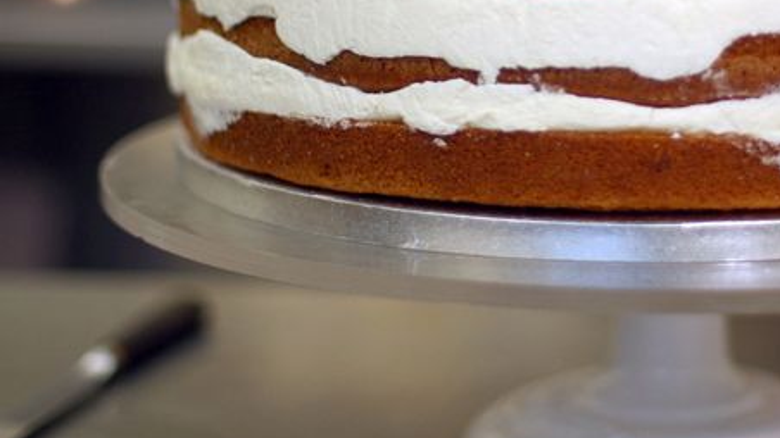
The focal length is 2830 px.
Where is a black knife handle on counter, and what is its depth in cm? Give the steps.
Location: (154, 333)
Edge pixels: (113, 354), (202, 307)
Size in pixels = sqrt((202 - 113)^2 + (354 - 307)^2) = 101 px
True size: about 3.4 cm
Distance = focal length * true size / size in pixels = 2830 * 3.4 / 101 = 95.3 cm
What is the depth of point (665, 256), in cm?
70.3
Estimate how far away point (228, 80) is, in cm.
77.1
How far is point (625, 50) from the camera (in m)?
0.713
